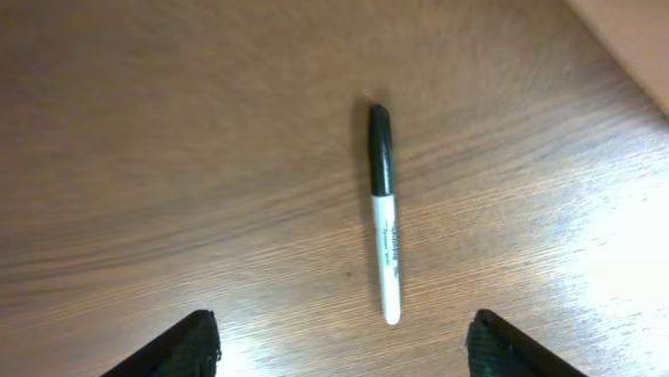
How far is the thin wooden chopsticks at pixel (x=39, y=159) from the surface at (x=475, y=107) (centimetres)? no thin wooden chopsticks in view
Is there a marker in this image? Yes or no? yes
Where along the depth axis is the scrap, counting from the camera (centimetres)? not in view
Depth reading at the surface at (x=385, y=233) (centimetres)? 21.7
